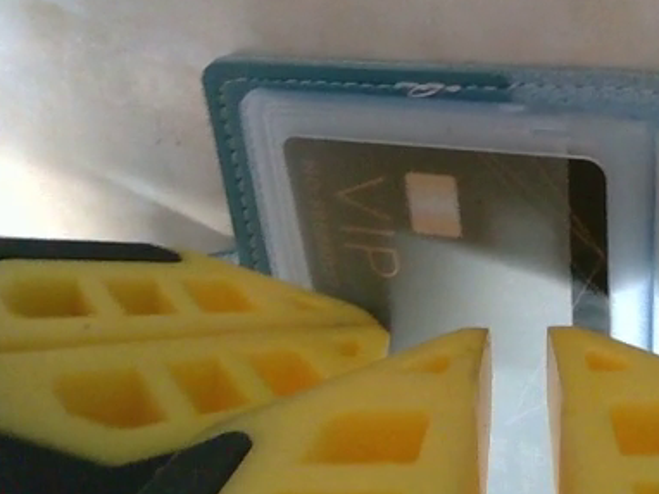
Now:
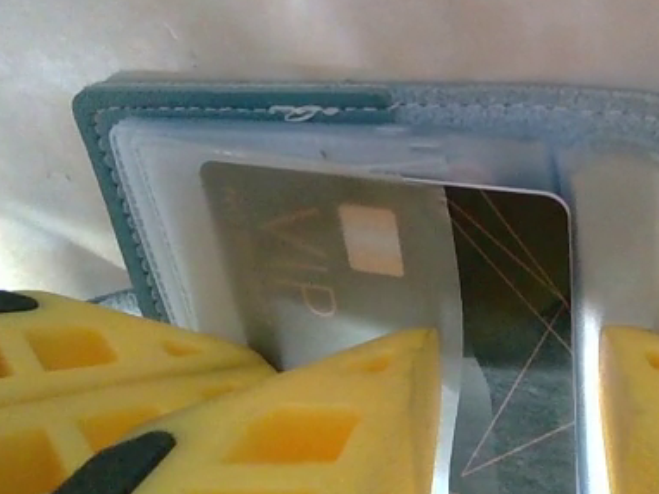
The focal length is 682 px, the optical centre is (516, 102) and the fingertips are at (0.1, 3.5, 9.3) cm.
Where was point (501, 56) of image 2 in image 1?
[618, 42]
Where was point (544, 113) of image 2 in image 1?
[651, 97]
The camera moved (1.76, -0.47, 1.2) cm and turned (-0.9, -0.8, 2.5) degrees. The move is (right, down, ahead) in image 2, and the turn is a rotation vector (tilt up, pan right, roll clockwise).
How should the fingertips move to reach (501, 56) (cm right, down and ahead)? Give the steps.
Same point in image 1: (618, 42)
Lens distortion: small
Corrected for the turn = (618, 42) rotated by (0.9, 0.8, -2.5) degrees = (625, 26)
Shift in x = 625 - 501 = 124 px
Pixels from centre = 625 - 516 = 109 px
Depth = (focal length * move right - pixels from centre * move ahead) / shift = (682 * 1.76 - 109 * 1.2) / 124 = (1200.32 - 130.8) / 124 = 1069.52 / 124 = 8.6 cm
Right of the camera = (x - centre x) * depth / focal length = (501 - 516) * 8.6 / 682 = -0.2 cm
Down from the camera = (y - centre y) * depth / focal length = (56 - 102) * 8.6 / 682 = -0.6 cm
From the fingertips = (right, down, depth) - fingertips = (-0.2, -0.6, 8.6) - (0.1, 3.5, 9.3) = (-0.3, -4.1, -0.7) cm
Would the fingertips close on that exact spot? no
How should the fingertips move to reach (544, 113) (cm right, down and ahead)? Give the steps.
Same point in image 1: (651, 97)
Lens distortion: small
Corrected for the turn = (651, 97) rotated by (0.9, 0.8, -2.5) degrees = (660, 80)
Shift in x = 660 - 544 = 116 px
Pixels from centre = 660 - 516 = 144 px
Depth = (focal length * move right - pixels from centre * move ahead) / shift = (682 * 1.76 - 144 * 1.2) / 116 = (1200.32 - 172.8) / 116 = 1027.52 / 116 = 8.9 cm
Right of the camera = (x - centre x) * depth / focal length = (544 - 516) * 8.9 / 682 = 0.4 cm
Down from the camera = (y - centre y) * depth / focal length = (113 - 102) * 8.9 / 682 = 0.1 cm
From the fingertips = (right, down, depth) - fingertips = (0.4, 0.1, 8.9) - (0.1, 3.5, 9.3) = (0.3, -3.4, -0.4) cm
Would the fingertips close on that exact spot? no
